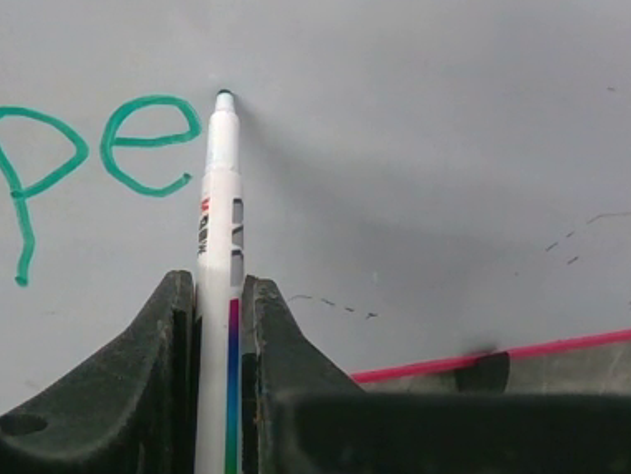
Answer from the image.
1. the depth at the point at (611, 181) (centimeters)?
24.4
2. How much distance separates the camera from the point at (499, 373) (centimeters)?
30.1
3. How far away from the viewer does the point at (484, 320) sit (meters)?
0.284
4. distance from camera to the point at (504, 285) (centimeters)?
27.2
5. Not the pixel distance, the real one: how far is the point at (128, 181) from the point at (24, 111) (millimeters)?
36
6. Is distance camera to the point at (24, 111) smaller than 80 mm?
no
